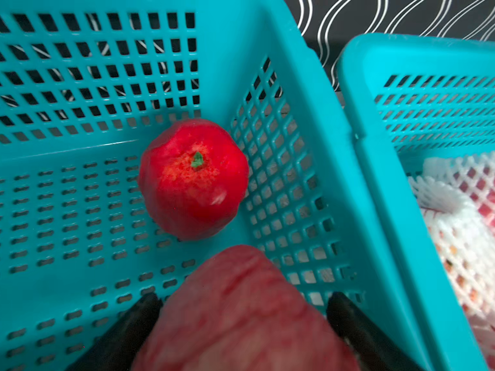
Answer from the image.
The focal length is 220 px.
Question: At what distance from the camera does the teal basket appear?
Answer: 6.2 inches

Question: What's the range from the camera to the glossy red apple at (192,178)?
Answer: 4.6 inches

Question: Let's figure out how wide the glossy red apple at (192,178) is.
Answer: 2.6 inches

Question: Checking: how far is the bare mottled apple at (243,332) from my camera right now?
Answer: 2.6 inches

